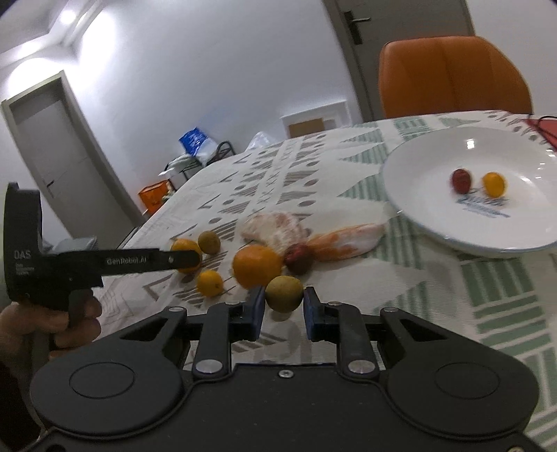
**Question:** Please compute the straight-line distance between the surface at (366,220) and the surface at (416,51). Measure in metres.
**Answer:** Roughly 0.616 m

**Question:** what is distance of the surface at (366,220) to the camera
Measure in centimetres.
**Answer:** Roughly 23.6 cm

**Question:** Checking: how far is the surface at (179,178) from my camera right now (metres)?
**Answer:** Roughly 2.114 m

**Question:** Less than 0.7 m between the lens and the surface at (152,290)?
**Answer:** Yes

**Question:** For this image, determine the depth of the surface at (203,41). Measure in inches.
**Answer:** Roughly 55.1 in

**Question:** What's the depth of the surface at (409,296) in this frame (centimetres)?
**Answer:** Roughly 15.9 cm

